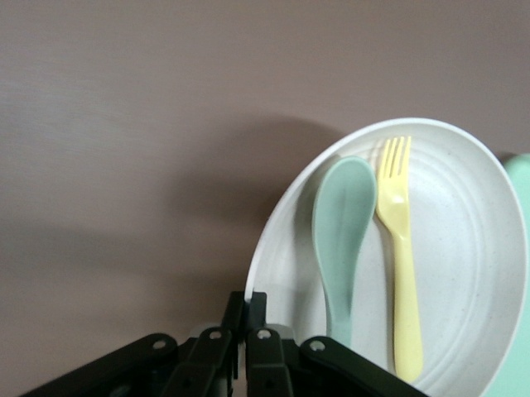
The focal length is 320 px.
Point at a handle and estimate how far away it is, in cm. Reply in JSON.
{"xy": [407, 347], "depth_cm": 19.3}
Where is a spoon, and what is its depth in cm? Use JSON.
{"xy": [344, 202], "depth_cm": 17.0}
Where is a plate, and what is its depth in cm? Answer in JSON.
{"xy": [466, 218], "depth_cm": 19.7}
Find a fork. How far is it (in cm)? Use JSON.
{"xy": [392, 175], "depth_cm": 18.0}
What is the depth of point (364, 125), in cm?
25.6
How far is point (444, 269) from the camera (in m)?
0.20
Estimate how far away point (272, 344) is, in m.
0.11
